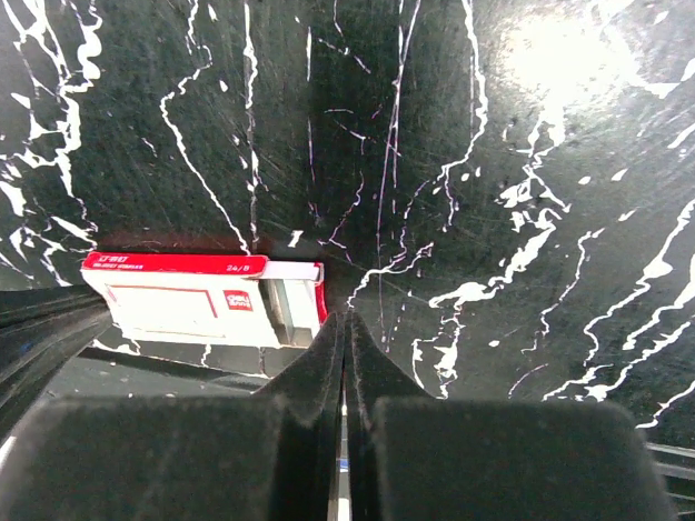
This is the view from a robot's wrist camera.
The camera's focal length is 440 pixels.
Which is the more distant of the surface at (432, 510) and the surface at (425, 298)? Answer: I think the surface at (425, 298).
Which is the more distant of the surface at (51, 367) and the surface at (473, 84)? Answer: I think the surface at (51, 367).
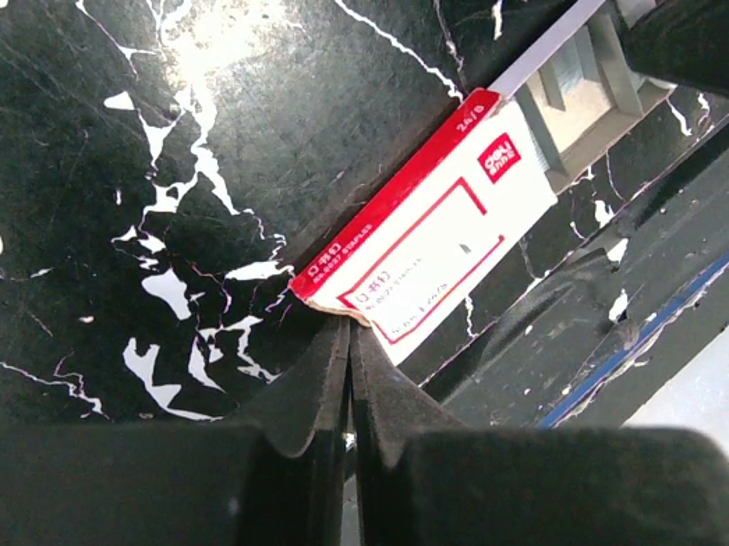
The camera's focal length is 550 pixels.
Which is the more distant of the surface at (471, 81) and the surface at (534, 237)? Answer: I think the surface at (534, 237).
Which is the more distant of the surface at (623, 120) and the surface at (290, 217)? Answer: I think the surface at (623, 120).
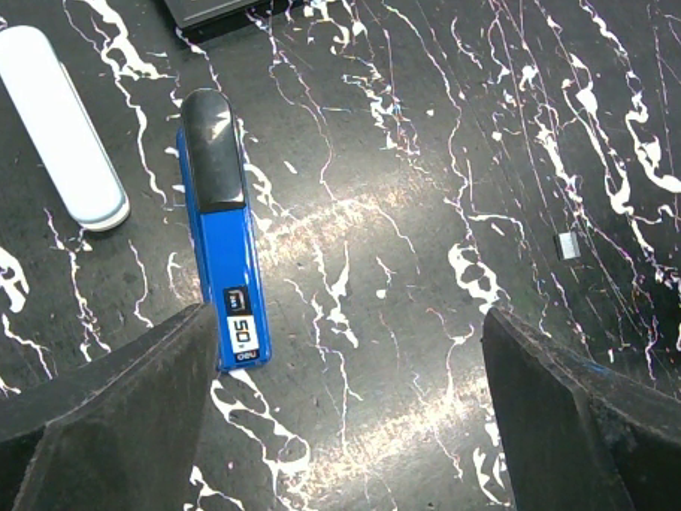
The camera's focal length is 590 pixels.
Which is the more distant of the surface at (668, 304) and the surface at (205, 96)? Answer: I think the surface at (668, 304).
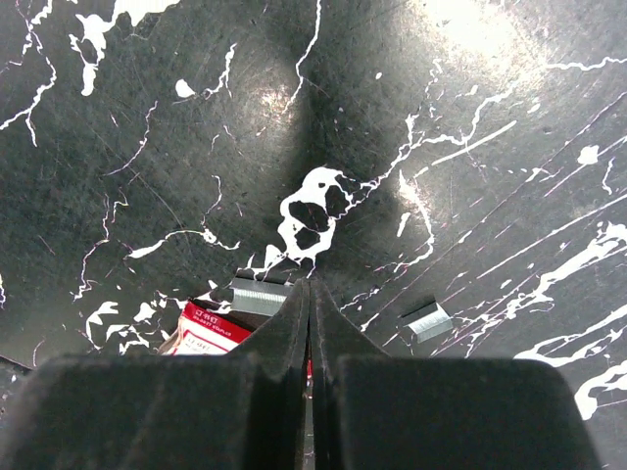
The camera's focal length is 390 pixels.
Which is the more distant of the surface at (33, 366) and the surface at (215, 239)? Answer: I think the surface at (33, 366).
